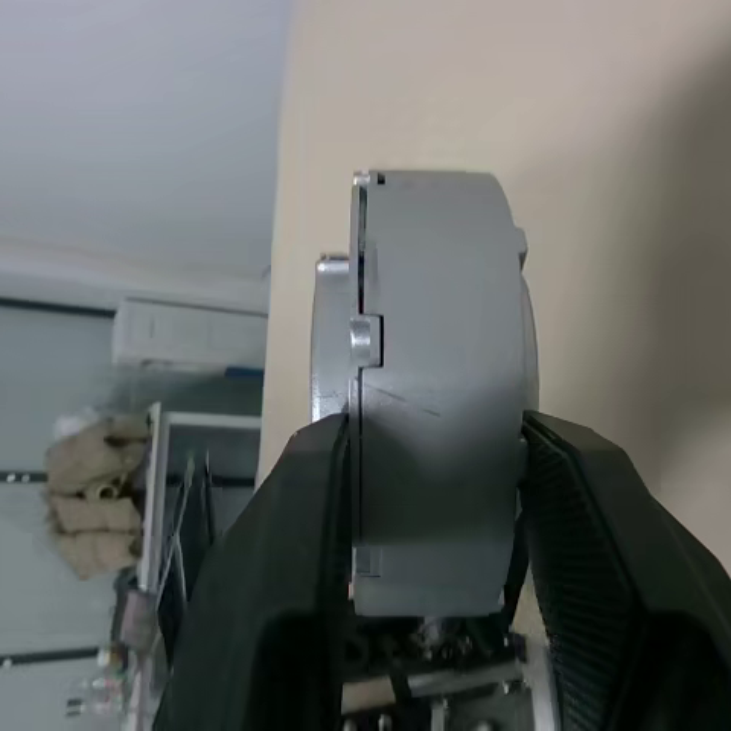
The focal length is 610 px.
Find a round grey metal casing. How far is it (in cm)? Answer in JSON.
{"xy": [424, 351], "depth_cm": 8.7}
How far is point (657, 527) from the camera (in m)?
0.066
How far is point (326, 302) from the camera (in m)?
0.104
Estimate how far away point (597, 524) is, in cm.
6.6
